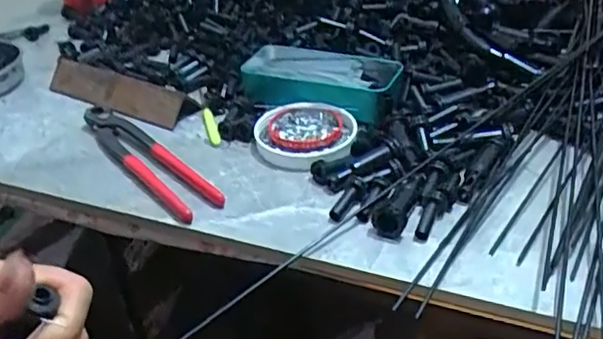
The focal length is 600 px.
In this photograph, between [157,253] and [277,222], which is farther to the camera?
[157,253]

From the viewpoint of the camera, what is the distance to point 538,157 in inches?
19.43

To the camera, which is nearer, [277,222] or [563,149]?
[277,222]

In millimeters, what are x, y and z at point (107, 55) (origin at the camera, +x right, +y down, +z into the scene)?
(-236, -140, 727)

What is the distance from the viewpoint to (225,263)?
0.708 meters

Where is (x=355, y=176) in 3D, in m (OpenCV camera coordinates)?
(0.042, 0.006, 0.473)

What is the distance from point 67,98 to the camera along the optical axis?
2.166 feet

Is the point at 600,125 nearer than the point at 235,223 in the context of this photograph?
No

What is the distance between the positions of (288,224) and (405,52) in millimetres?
281

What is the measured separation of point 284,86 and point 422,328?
741 mm

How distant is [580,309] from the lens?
1.185 ft

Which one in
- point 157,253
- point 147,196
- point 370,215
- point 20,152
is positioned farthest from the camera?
point 157,253

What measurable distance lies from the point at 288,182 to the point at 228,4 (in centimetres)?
39.0

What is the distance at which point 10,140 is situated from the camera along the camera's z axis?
23.12 inches

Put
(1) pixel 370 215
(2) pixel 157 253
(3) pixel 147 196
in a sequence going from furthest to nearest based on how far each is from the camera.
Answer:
(2) pixel 157 253, (3) pixel 147 196, (1) pixel 370 215

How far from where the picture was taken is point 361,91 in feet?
1.822

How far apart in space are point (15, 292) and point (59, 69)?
1.520 feet

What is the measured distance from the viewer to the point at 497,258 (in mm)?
407

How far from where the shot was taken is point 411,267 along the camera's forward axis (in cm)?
39.9

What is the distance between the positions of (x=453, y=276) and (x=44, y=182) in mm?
352

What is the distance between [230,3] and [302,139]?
1.104 ft

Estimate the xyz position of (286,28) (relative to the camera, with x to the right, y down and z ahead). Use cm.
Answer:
(-1.8, -17.0, 71.7)

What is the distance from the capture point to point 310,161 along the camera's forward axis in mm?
502
